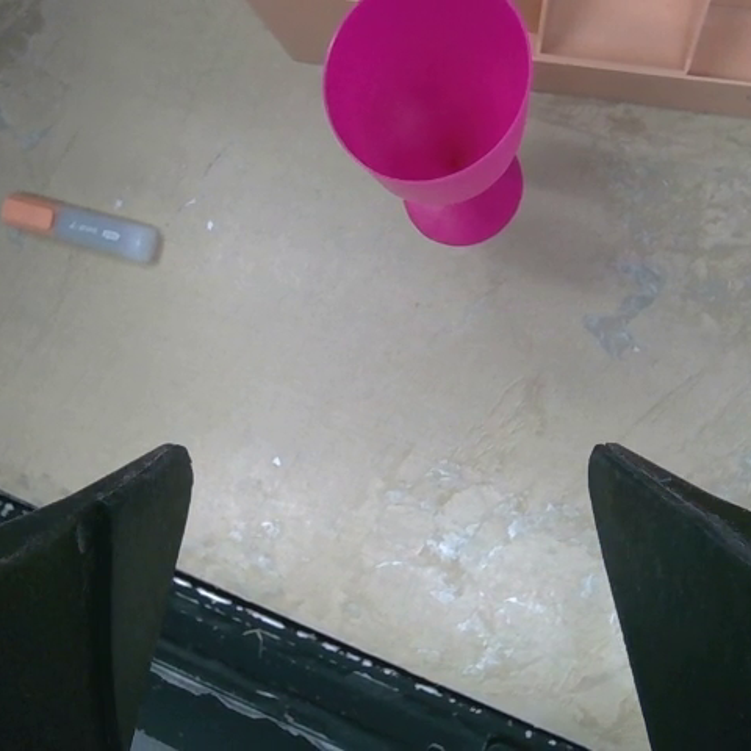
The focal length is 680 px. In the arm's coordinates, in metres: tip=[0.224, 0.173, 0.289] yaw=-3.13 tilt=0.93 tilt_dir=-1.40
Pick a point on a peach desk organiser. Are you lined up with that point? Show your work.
Peach desk organiser: at (745, 58)
Going straight down, the gripper lands at: (490, 417)
Offset right in the picture ≈ 0.149 m
Offset up in the picture ≈ 0.208 m
Picture right, in the arm's axes = (cos(yaw), sin(yaw)) = (cos(-3.13), sin(-3.13)) = (-1.000, -0.012)
Picture up, in the arm's axes = (-sin(yaw), cos(yaw)) = (0.012, -1.000)
Move = offset right * picture right + offset up * picture up = 0.149 * (-1.000, -0.012) + 0.208 * (0.012, -1.000) = (-0.147, -0.210) m
New position = tip + move = (0.224, 0.173) + (-0.147, -0.210) = (0.077, -0.037) m
Distance to move = sqrt((-0.147)^2 + (-0.210)^2) = 0.256 m
Lined up (within 0.02 m)? 0.256 >= 0.02, so no
